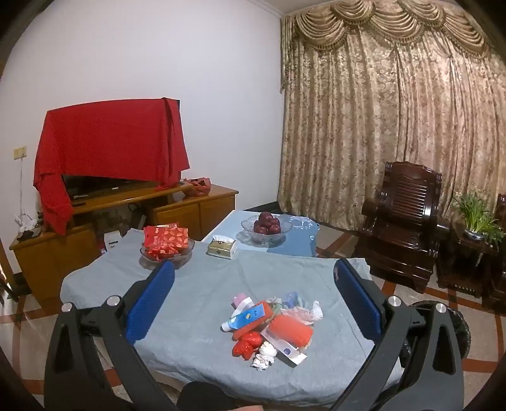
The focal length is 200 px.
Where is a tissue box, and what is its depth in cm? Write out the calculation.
Position in the image: (222, 247)
Opposite edges: (219, 257), (225, 235)
Span in the image = √((225 − 219)² + (257 − 235)²) = 23 px
True span ≈ 10.1 cm
Depth = focal length × true span ÷ span in the image = 200 × 10.1 ÷ 23 = 87.8 cm
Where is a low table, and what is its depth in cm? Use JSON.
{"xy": [196, 297], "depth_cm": 58.2}
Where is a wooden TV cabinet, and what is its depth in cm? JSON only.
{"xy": [126, 215], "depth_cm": 141.5}
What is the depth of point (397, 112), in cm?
153.9
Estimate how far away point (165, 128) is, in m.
1.232
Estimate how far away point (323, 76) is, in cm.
209.3
